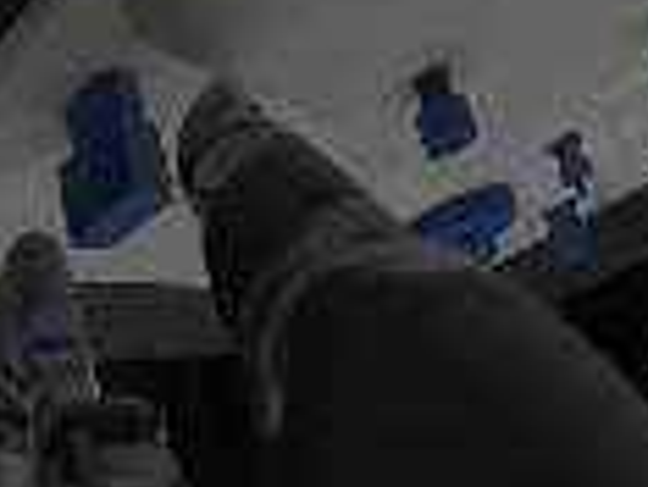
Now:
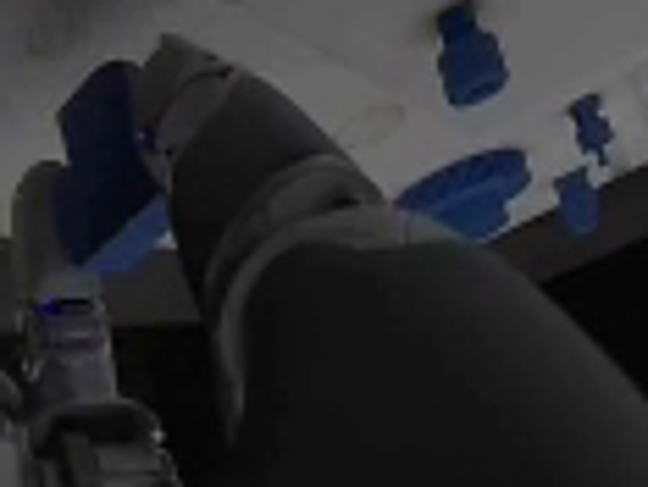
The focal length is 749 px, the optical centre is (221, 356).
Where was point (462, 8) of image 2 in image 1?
[435, 74]
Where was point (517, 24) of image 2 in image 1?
[485, 86]
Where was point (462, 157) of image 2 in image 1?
[453, 195]
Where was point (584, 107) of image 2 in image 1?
[565, 146]
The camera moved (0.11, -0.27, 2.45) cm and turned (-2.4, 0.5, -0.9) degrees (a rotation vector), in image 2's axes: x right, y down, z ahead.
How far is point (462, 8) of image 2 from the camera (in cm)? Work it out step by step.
In image 1: (435, 74)
Lens distortion: too large to triangulate
Depth by eye: about 15.2 cm
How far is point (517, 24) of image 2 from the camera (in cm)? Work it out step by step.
In image 1: (485, 86)
Lens distortion: too large to triangulate
Depth by eye: about 16.7 cm
